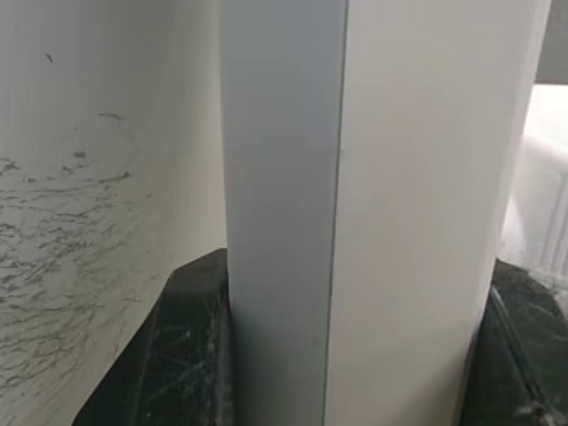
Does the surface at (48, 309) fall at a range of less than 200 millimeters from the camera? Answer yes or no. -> Yes
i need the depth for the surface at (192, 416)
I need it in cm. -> About 6.2 centimeters
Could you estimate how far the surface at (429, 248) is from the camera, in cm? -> About 6.6 centimeters
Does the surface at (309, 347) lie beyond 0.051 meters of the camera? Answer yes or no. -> Yes
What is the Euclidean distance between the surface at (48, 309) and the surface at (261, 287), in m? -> About 0.057 meters
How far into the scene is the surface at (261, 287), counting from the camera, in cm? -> About 7.0 centimeters
